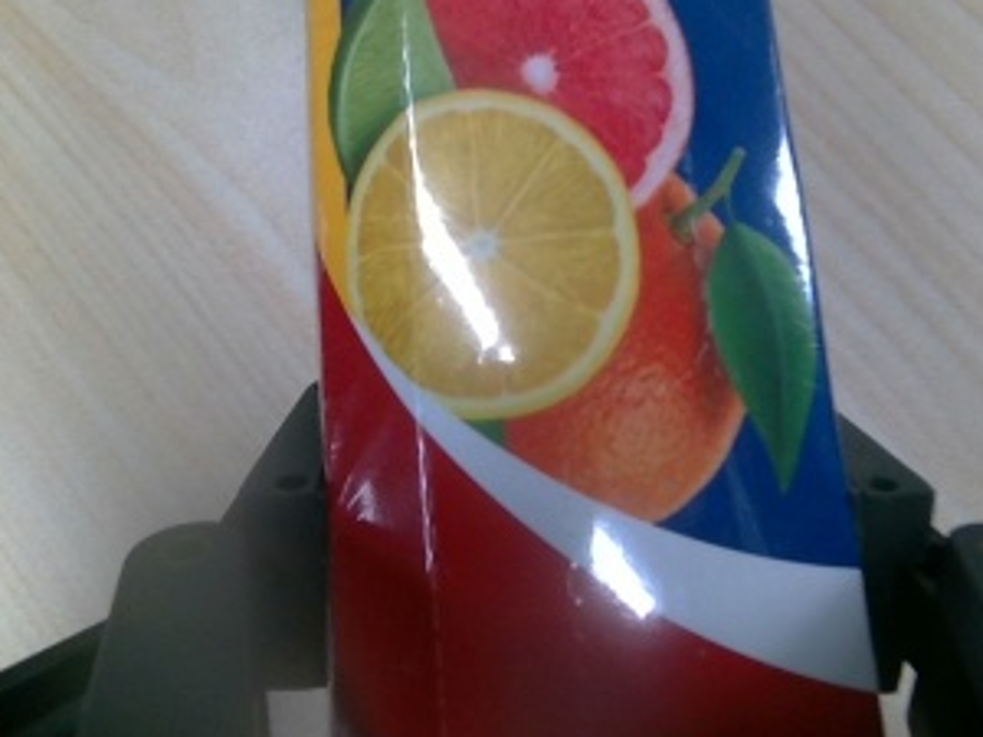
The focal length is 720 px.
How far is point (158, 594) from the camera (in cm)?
6.3
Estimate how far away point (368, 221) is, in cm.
7.5
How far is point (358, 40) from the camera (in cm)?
7.8
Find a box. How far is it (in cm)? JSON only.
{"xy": [601, 587], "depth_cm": 6.9}
